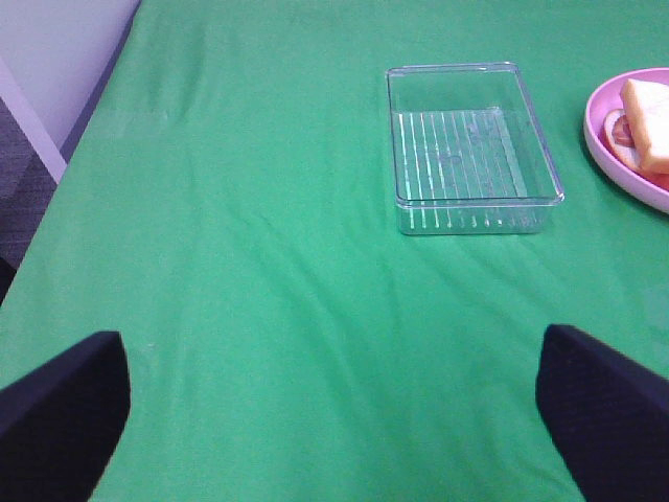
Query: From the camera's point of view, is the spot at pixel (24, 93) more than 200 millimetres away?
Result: Yes.
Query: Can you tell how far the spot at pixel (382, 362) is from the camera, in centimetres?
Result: 37.9
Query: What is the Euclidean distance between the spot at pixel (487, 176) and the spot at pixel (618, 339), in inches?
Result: 7.2
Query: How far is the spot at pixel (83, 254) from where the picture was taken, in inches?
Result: 18.0
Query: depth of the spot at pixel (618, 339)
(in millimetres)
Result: 384
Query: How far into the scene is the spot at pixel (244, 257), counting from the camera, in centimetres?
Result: 44.6
